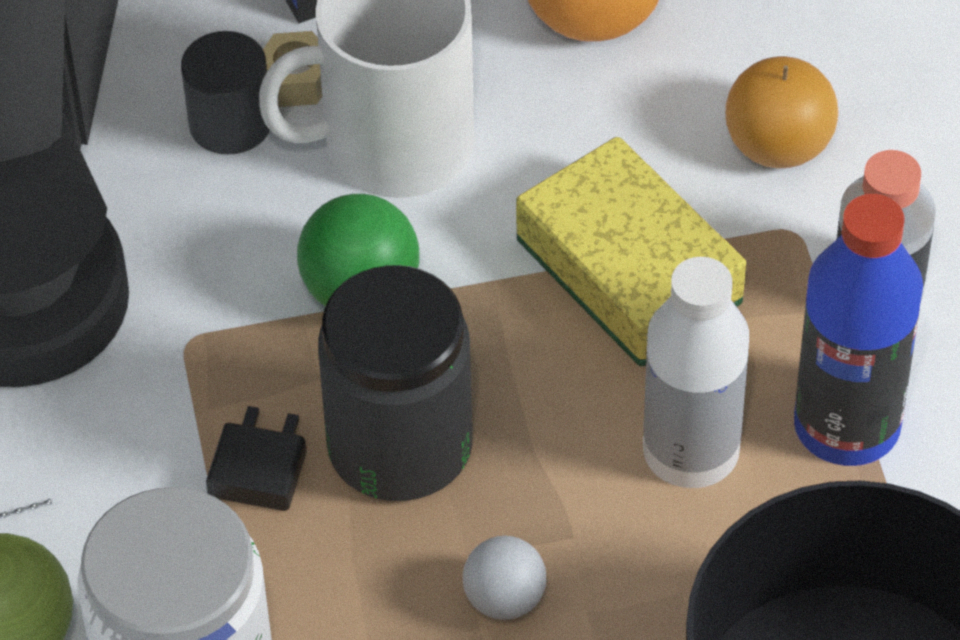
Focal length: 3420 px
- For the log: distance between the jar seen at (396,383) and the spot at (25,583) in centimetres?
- Estimated: 21cm.
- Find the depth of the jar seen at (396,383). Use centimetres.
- It's roughly 171cm from the lens.
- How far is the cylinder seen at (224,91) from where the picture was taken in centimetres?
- Approximately 190cm.
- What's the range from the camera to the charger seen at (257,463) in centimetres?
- 180cm or so.
